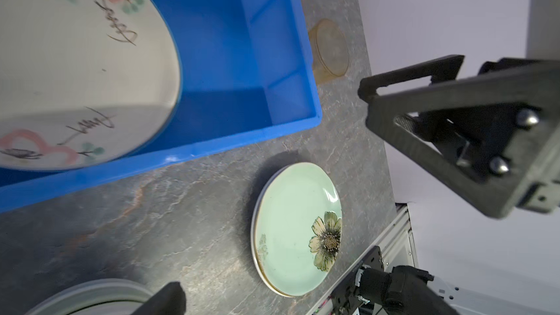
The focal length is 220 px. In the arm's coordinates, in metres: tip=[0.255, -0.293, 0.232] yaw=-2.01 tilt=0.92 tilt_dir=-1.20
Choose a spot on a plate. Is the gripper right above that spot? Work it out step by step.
Plate: pixel (297, 215)
Where the gripper would land: (159, 239)
Offset right in the image ≈ 0.200 m
Offset up in the image ≈ 0.020 m
Image right, in the arm's axes = (cos(yaw), sin(yaw)) = (cos(-2.01), sin(-2.01)) = (-0.425, -0.905)
Image up, in the arm's axes = (-sin(yaw), cos(yaw)) = (0.905, -0.425)
Move = offset right · image right + offset up · image up = 0.200 · (-0.425, -0.905) + 0.020 · (0.905, -0.425) = (-0.067, -0.190) m
Target = tip + move = (0.255, -0.293) + (-0.067, -0.190) = (0.188, -0.483) m
Length of the move = √((-0.067)² + (-0.190)²) = 0.201 m
Lined up (within 0.02 m)? 0.201 ≥ 0.02, so no
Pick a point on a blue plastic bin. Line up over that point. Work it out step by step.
Blue plastic bin: pixel (234, 18)
Where the gripper would land: (159, 239)
Offset right in the image ≈ 0.073 m
Offset up in the image ≈ 0.295 m
Image right, in the arm's axes = (cos(yaw), sin(yaw)) = (cos(-2.01), sin(-2.01)) = (-0.425, -0.905)
Image up, in the arm's axes = (-sin(yaw), cos(yaw)) = (0.905, -0.425)
Move = offset right · image right + offset up · image up = 0.073 · (-0.425, -0.905) + 0.295 · (0.905, -0.425) = (0.236, -0.191) m
Target = tip + move = (0.255, -0.293) + (0.236, -0.191) = (0.491, -0.484) m
Length of the move = √(0.236² + (-0.191)²) = 0.304 m
Lined up before moving (within 0.02 m)? 0.304 ≥ 0.02, so no
